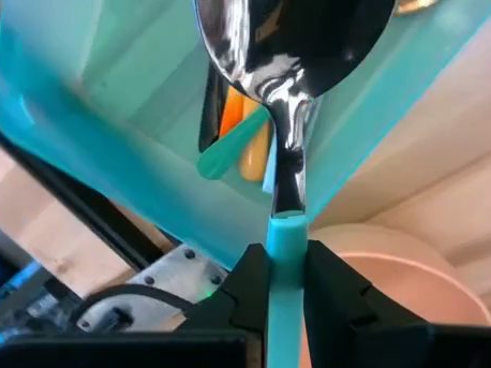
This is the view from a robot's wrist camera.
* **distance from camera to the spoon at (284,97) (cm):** 9
